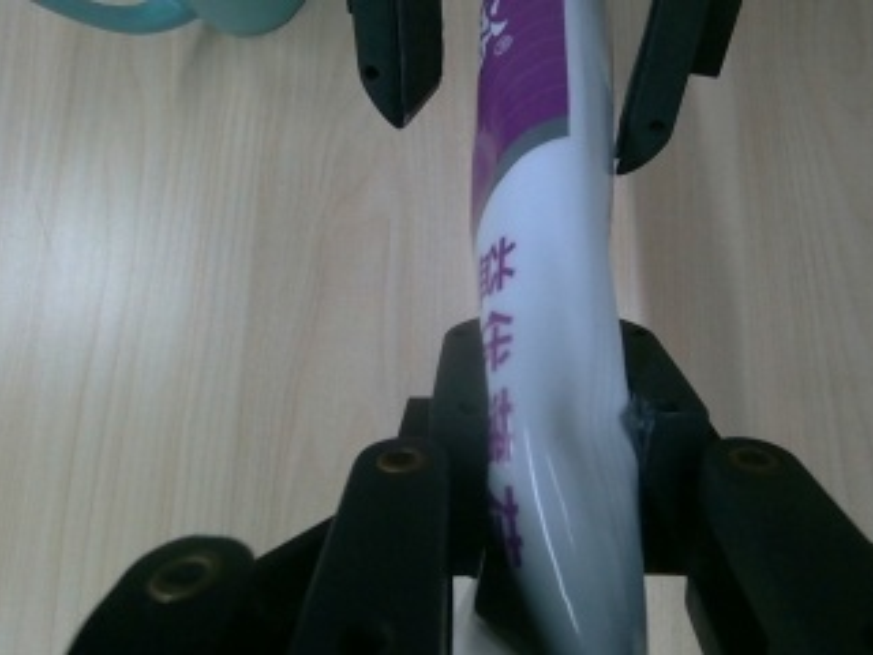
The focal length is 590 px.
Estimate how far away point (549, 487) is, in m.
0.073
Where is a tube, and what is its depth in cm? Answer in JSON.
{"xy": [544, 342], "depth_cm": 7.8}
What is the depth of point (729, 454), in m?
0.073
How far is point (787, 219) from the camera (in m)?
0.185
